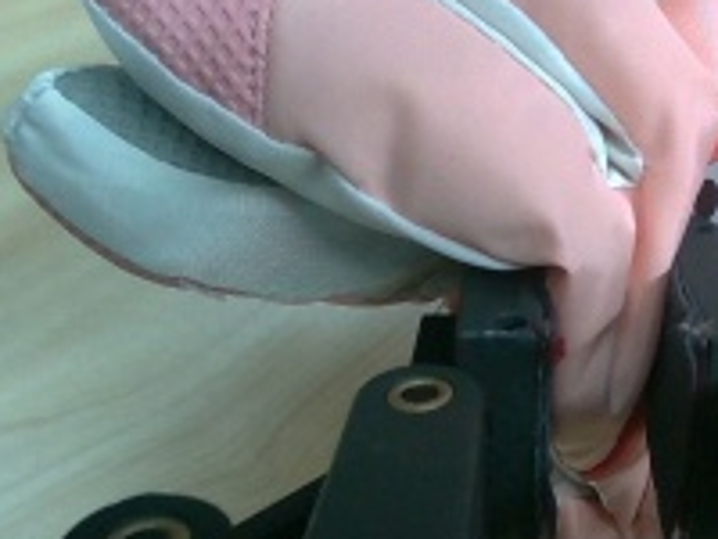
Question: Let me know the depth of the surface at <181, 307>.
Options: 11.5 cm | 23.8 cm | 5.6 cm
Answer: 23.8 cm

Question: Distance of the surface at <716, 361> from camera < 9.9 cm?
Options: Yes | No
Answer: Yes

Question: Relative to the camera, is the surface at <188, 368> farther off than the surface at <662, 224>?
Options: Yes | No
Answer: Yes

